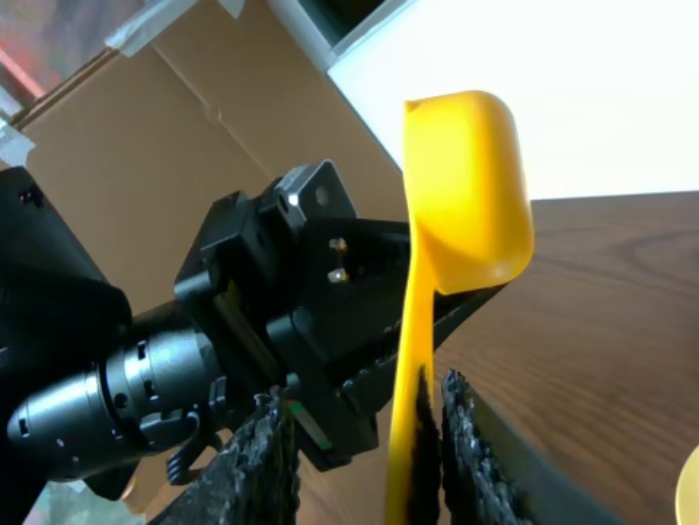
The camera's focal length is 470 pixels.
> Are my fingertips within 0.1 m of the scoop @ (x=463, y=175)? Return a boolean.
true
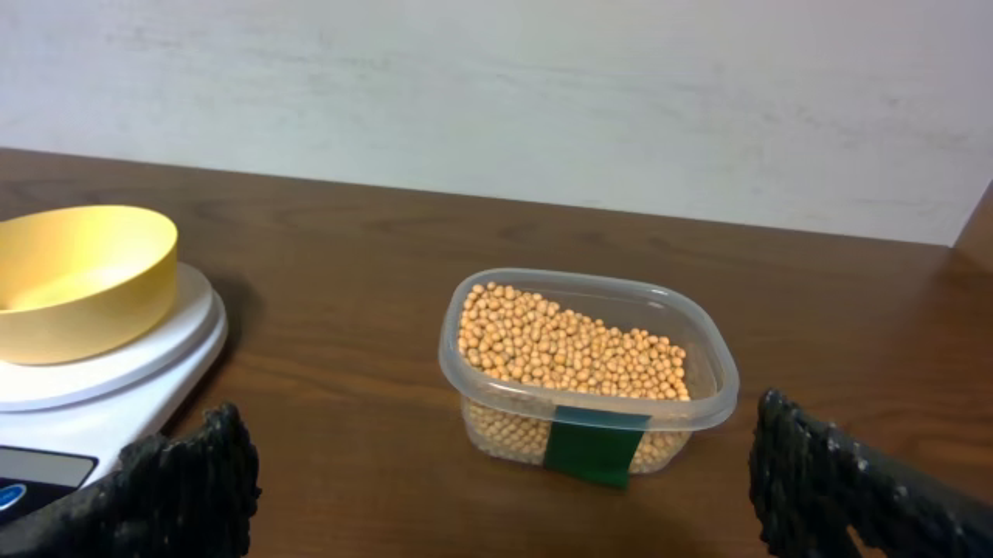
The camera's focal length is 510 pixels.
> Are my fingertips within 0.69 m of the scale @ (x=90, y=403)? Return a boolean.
true
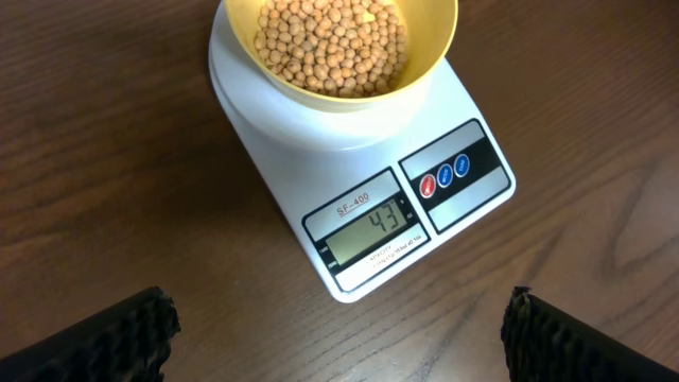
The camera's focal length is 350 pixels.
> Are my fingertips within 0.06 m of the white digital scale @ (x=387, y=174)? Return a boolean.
false
